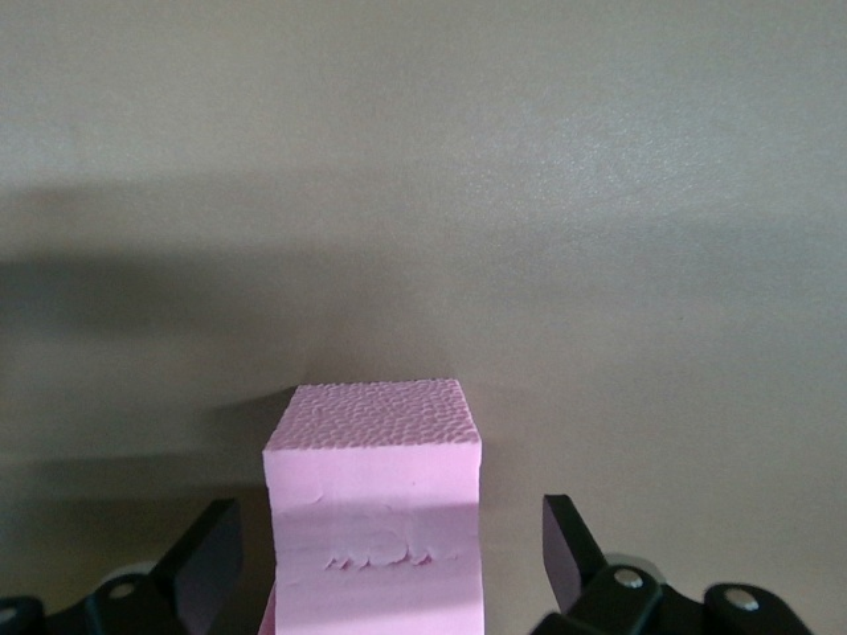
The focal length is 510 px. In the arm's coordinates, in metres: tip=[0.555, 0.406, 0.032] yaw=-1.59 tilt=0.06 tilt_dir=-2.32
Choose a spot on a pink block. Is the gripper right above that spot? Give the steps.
Pink block: at (376, 503)
Where the gripper would land: (392, 505)
Offset right in the image ≈ -0.003 m
Offset up in the image ≈ 0.016 m
Image right, in the arm's axes = (cos(yaw), sin(yaw)) = (cos(-1.59), sin(-1.59)) = (-0.019, -1.000)
Image up, in the arm's axes = (-sin(yaw), cos(yaw)) = (1.000, -0.019)
Move = offset right × image right + offset up × image up = -0.003 × (-0.019, -1.000) + 0.016 × (1.000, -0.019) = (0.016, 0.003) m
New position = tip + move = (0.555, 0.406) + (0.016, 0.003) = (0.571, 0.409) m
Distance to move = √(0.016² + 0.003²) = 0.016 m
Lined up (within 0.02 m)? 0.016 < 0.02, so yes
